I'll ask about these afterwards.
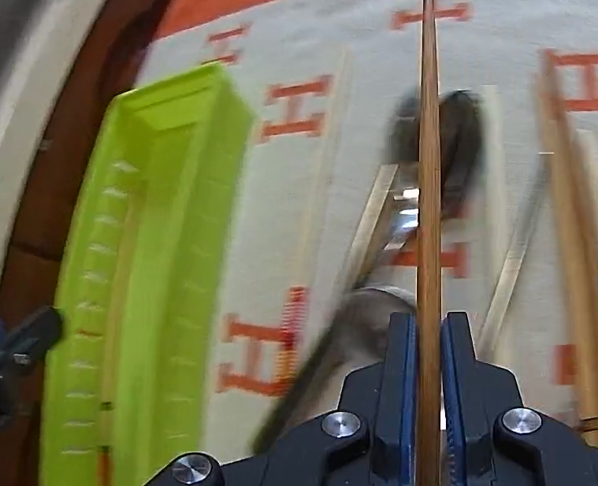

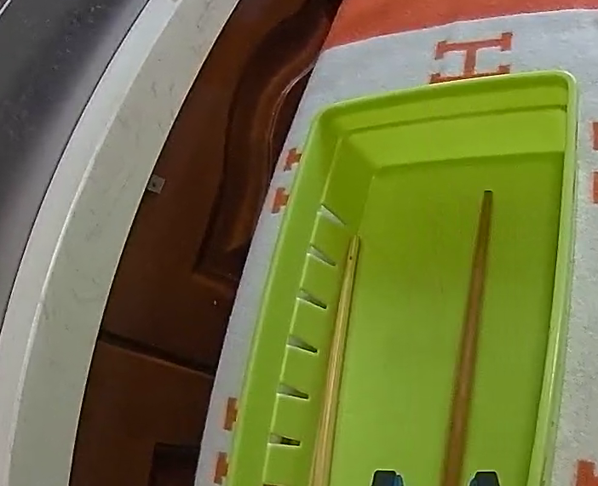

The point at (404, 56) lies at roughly 300 millimetres from the camera.
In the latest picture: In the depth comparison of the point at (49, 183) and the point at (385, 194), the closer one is the point at (385, 194).
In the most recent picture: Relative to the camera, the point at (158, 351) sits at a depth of 314 millimetres.
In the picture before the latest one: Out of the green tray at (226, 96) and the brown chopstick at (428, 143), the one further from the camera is the green tray.
